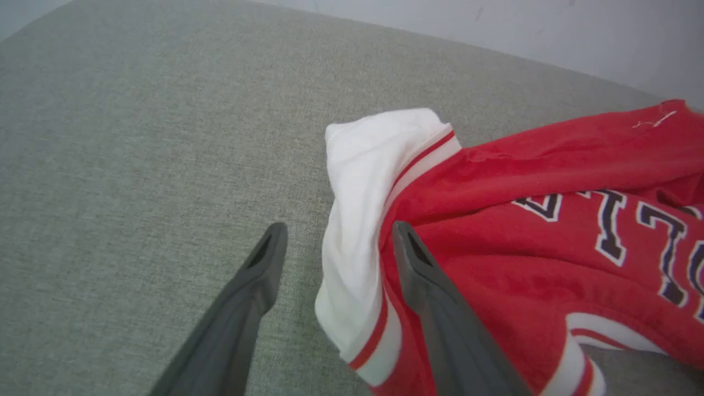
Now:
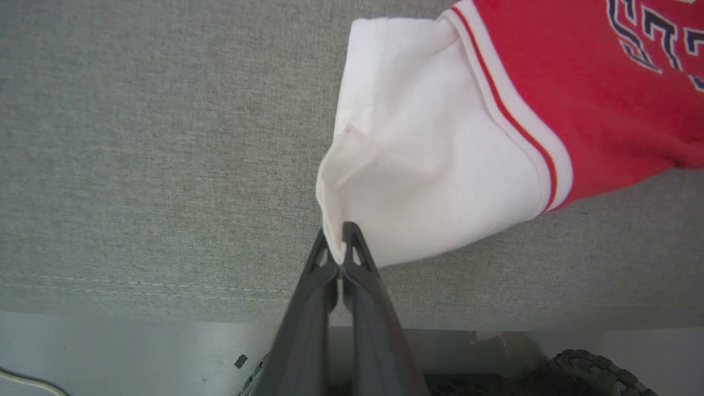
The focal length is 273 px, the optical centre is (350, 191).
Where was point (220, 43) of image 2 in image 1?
[116, 345]
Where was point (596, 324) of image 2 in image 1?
out of view
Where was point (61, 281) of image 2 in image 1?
out of view
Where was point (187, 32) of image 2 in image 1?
[87, 329]
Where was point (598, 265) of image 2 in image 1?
out of view
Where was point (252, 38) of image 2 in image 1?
[151, 341]
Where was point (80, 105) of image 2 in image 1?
out of view
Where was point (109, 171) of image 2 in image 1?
out of view
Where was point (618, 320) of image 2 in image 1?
out of view
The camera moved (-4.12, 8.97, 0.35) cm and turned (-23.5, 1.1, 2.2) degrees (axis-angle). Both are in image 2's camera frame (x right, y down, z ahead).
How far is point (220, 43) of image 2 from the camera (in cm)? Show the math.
In image 1: (116, 345)
Lens distortion: too large to triangulate
Estimated depth ≈ 12.5 cm
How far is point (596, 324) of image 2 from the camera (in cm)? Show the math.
In image 1: out of view, so can't triangulate
Estimated depth ≈ 17.0 cm
